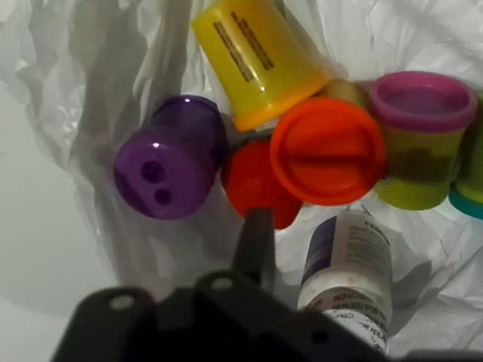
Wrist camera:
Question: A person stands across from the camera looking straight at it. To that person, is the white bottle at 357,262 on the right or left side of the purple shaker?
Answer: left

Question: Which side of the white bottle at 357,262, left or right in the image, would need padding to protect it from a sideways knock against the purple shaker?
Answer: left

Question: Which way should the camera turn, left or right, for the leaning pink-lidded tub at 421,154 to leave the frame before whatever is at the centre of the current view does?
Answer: left

